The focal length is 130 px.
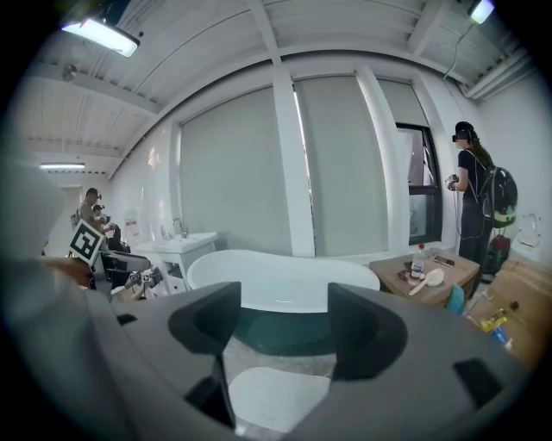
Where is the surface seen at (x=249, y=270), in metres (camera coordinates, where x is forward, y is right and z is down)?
(1.139, -0.275, 0.465)

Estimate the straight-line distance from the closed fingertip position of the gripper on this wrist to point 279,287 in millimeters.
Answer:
1120

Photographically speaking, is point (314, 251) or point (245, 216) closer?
point (314, 251)

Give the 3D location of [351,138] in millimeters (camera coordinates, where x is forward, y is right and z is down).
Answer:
(1123, 744, -846)

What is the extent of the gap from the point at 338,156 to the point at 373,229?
835 mm

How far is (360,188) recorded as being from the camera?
1.17 m

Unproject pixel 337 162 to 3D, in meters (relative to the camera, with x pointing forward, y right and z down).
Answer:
(1.188, 0.583, -0.578)

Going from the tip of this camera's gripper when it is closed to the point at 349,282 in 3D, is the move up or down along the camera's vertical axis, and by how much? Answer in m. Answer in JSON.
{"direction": "down", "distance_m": 0.415}

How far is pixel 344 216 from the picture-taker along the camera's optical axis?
48.53 inches

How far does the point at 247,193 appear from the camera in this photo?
4.614 ft

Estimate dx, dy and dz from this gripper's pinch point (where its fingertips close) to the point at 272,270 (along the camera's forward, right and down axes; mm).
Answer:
(1030, -61, 405)

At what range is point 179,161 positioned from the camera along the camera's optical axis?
1620 millimetres

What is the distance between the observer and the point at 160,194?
1547 millimetres

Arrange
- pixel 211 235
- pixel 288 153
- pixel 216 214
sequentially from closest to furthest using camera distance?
pixel 288 153 → pixel 211 235 → pixel 216 214

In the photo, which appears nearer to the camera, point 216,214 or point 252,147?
point 252,147

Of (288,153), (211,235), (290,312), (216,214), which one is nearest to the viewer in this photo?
(290,312)

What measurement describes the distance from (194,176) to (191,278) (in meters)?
1.45

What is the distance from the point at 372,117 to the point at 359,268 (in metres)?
1.54

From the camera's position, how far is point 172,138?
1.46m

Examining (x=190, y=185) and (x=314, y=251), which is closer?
(x=314, y=251)

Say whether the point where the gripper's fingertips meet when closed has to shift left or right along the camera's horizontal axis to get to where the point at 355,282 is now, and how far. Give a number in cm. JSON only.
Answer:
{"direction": "right", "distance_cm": 54.9}

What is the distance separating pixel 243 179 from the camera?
1400 mm

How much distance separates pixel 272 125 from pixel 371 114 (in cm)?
110.6

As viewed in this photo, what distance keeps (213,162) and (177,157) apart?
777mm

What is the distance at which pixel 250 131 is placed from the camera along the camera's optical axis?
1.33 metres

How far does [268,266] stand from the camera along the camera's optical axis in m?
1.15

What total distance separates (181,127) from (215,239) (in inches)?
77.27
